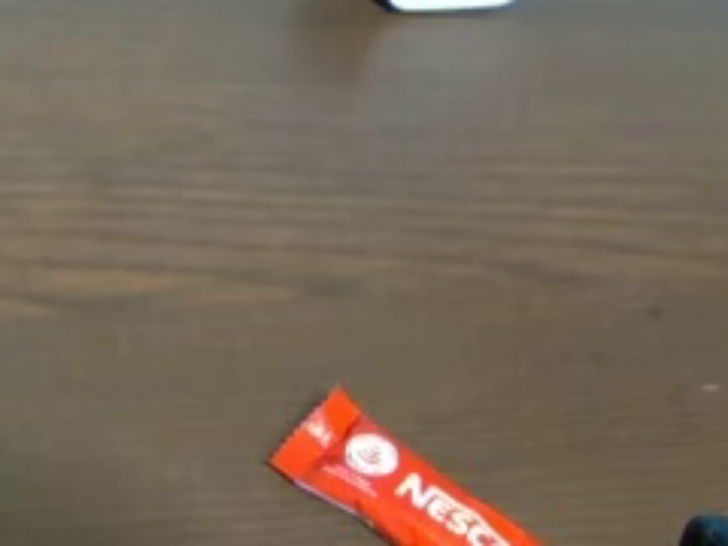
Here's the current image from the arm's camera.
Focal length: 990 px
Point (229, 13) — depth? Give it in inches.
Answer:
approx. 19.0 inches
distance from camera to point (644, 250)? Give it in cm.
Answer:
approx. 40.8 centimeters
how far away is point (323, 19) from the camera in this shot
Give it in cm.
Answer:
approx. 49.7 centimeters
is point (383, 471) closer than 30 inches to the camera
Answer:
yep
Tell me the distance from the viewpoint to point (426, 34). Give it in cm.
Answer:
approx. 50.4 centimeters
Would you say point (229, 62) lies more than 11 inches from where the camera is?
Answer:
yep
